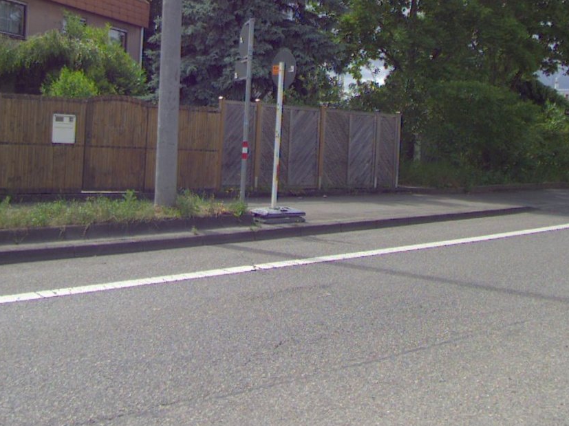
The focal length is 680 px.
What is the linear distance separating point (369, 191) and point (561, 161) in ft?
39.8

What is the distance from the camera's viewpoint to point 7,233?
7986 mm

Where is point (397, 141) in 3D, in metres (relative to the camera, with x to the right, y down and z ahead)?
(3.27, -2.03, 20.51)

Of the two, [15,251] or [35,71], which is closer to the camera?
[15,251]

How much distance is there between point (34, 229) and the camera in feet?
27.0

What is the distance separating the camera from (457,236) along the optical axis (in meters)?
11.2

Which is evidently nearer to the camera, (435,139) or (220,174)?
(220,174)

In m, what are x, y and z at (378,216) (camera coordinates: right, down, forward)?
(1.64, 0.03, 12.67)

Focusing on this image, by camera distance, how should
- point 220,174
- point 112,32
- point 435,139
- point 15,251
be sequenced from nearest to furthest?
1. point 15,251
2. point 220,174
3. point 435,139
4. point 112,32

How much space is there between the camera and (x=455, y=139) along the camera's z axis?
19.7 meters

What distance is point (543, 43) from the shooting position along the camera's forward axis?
2428 centimetres

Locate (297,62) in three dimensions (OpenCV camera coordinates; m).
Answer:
(0.30, -3.50, 16.29)

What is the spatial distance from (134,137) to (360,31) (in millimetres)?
9153

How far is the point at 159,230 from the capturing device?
940cm

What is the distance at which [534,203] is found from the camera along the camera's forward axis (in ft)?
57.3

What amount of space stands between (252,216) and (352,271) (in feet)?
11.0

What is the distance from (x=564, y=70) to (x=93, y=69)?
54.2ft

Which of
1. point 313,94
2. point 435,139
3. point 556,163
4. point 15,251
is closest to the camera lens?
point 15,251

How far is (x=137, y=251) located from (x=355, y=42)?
47.1 ft

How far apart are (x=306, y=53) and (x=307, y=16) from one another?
5.76ft

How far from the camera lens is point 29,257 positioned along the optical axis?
25.5 ft

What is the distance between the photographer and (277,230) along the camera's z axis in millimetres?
10690

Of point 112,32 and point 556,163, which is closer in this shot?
point 556,163
